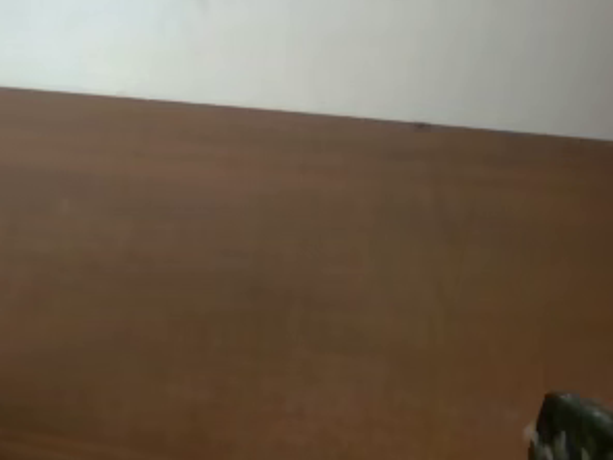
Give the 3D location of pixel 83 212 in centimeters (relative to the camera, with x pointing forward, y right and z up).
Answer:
(44.5, -15.2, 1.2)

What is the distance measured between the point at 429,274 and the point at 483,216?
93 mm

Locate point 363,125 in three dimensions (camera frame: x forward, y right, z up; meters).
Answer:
(0.616, 0.050, 0.095)

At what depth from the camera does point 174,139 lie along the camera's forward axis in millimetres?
551

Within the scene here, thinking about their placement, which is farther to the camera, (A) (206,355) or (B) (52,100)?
(B) (52,100)

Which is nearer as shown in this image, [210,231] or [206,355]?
[206,355]

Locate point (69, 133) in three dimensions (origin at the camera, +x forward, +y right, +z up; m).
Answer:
(0.541, -0.200, 0.081)

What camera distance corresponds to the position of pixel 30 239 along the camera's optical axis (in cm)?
41.2

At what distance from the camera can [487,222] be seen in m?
0.499

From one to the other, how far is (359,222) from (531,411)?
0.172m

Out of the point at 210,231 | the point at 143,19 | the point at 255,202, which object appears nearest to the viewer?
the point at 210,231

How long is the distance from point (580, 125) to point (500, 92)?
3.21 inches

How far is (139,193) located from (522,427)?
0.283 meters

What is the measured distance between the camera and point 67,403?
1.016ft

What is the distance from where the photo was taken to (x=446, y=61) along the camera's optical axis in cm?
60.2

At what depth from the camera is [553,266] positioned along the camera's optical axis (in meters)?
0.460

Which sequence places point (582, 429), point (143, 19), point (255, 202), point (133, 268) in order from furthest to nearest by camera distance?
point (143, 19)
point (255, 202)
point (133, 268)
point (582, 429)

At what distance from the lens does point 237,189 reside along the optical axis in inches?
19.42

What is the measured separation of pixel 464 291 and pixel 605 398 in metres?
0.093

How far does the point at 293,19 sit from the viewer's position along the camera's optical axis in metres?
0.578

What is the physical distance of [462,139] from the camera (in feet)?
2.010

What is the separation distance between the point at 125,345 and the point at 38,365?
4.5 cm

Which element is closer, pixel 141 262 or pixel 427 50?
pixel 141 262
